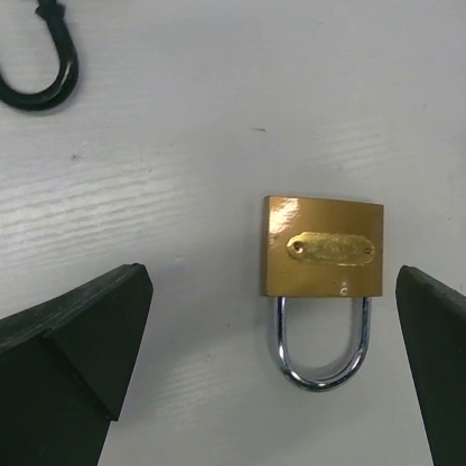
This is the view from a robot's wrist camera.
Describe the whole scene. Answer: A brass-coloured padlock with a silver shackle lies on a pale grey surface with faint streaks. Dark gripper fingers come in from the lower left and right edges, and part of a dark, curved hook-like object shows in the top left corner.
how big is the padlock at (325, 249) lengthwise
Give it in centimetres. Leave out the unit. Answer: 9.8
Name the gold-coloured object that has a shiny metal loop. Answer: A padlock
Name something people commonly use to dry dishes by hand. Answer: A tea towel
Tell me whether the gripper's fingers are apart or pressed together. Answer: Apart
